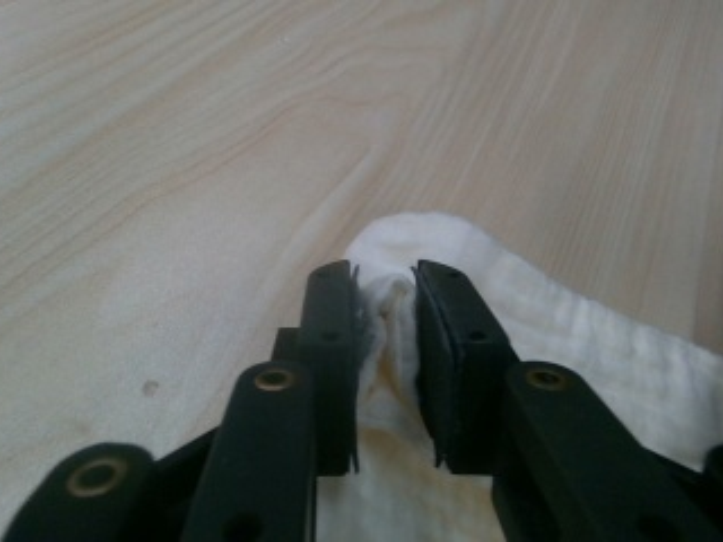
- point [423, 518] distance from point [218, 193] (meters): 0.10
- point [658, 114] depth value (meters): 0.23
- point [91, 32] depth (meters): 0.15
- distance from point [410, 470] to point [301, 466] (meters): 0.06
